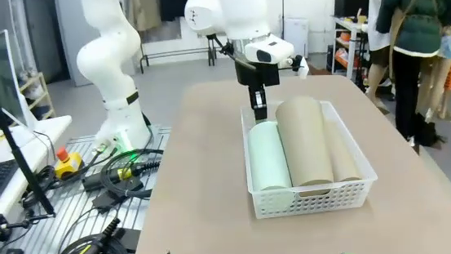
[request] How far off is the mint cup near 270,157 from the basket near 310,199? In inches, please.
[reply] 4in
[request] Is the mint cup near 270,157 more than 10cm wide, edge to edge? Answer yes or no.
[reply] No
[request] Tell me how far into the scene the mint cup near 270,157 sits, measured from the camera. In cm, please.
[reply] 50cm
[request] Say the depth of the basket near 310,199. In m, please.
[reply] 0.47m
